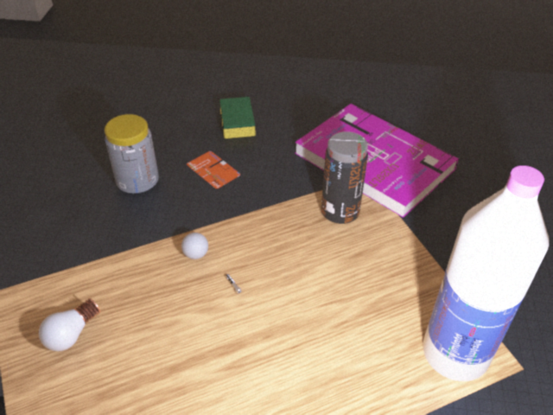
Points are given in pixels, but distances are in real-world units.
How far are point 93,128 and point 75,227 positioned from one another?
0.26 m

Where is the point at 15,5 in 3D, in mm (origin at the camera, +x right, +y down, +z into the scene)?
(-1196, -926, 2738)

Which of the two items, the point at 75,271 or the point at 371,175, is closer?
the point at 75,271

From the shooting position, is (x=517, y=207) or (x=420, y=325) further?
(x=420, y=325)

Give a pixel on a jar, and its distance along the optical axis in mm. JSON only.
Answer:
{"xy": [131, 153], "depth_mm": 933}

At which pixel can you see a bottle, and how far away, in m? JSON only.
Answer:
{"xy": [486, 277], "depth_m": 0.617}

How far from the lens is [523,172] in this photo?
1.878 ft

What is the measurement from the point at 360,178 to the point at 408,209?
0.425 ft

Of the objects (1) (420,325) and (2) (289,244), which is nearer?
(1) (420,325)

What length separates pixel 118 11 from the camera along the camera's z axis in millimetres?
2855

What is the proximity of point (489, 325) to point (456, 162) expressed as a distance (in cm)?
42.4

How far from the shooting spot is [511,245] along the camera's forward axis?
58.8 cm

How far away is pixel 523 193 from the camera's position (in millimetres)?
565

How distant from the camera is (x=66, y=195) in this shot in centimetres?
99.5

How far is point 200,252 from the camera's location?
34.49 inches

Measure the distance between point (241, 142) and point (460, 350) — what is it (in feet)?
1.83

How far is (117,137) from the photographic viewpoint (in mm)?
917

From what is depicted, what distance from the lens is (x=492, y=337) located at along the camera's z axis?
0.69 metres

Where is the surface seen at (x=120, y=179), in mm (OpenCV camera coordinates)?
(-255, -46, 976)
